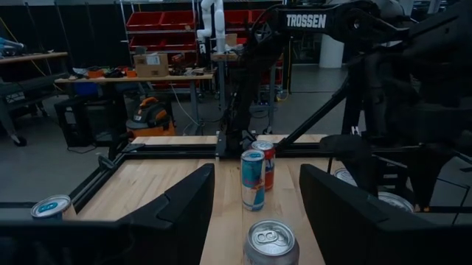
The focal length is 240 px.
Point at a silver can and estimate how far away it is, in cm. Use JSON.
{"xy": [54, 208], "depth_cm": 37.6}
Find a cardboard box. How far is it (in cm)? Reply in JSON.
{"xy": [151, 63], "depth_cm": 258.8}
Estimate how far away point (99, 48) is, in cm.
357.5
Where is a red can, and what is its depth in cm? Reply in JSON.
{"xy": [262, 146], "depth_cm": 57.9}
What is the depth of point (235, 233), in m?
0.494
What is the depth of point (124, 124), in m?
2.903
